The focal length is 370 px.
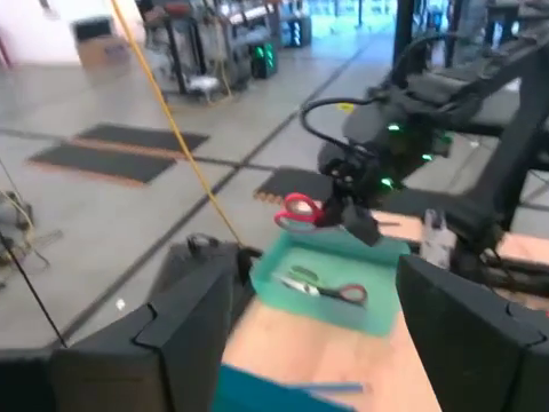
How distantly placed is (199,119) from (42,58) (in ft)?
11.148

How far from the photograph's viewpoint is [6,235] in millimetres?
2519

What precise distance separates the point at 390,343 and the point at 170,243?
1.932m

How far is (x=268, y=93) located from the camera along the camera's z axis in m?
4.852

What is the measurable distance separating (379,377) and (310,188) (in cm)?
228.0

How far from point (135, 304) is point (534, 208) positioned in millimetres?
2470

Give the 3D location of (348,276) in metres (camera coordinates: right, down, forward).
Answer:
(0.144, 0.137, 0.717)

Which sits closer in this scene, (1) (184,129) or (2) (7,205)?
(2) (7,205)

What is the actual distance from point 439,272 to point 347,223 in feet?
1.235

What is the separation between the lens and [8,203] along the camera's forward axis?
8.905 feet

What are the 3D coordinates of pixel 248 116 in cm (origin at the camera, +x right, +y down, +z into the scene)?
(-28.9, -101.4, 419.9)

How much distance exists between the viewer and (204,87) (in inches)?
187.61

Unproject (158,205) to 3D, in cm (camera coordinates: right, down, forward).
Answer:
(-84.9, -0.4, 272.9)

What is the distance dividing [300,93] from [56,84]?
3.622 meters

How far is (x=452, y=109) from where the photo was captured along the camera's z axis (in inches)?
16.93

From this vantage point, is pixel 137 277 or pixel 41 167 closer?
pixel 137 277

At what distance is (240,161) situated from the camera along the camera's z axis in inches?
127.53

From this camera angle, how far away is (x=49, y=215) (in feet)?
8.899

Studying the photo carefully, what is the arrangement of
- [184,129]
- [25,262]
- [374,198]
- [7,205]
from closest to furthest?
[374,198] < [25,262] < [7,205] < [184,129]

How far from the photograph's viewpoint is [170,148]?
3584 mm

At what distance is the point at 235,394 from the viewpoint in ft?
1.730

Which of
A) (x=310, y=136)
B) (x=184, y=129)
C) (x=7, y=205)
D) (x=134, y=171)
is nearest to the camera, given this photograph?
(x=7, y=205)

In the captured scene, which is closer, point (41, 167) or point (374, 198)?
point (374, 198)
